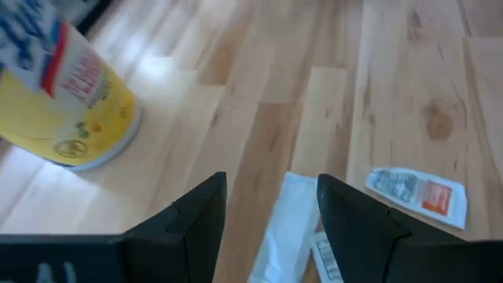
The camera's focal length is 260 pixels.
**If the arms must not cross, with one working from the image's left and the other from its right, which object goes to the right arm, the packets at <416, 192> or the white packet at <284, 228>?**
the packets

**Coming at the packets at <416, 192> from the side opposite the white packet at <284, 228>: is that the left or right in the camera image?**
right

